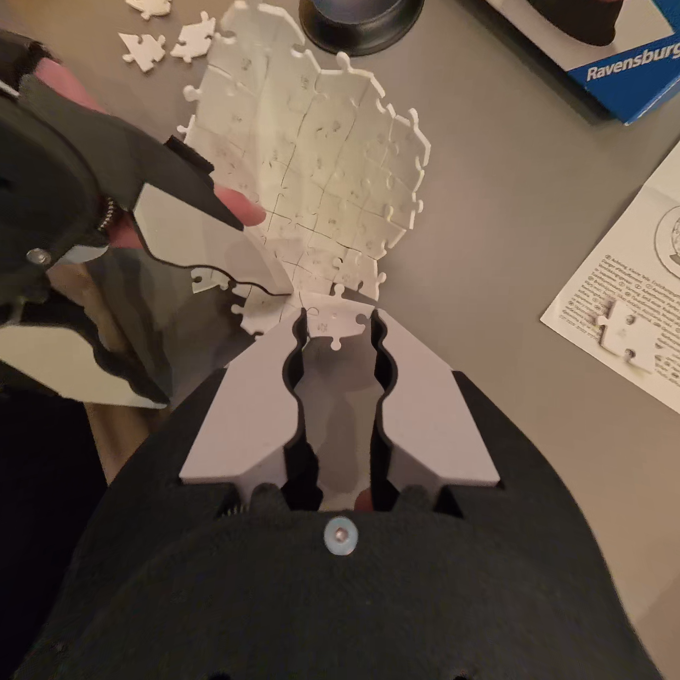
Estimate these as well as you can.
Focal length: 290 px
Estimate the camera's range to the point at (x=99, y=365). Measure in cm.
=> Roughly 13.6 centimetres.
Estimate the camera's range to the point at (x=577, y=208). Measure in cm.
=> Roughly 17.4 centimetres.
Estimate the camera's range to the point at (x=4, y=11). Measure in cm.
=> Roughly 25.1 centimetres.
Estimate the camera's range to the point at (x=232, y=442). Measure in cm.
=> Roughly 7.0 centimetres.
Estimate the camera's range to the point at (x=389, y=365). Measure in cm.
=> Roughly 10.0 centimetres.
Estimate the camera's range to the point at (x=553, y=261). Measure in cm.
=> Roughly 17.3 centimetres.
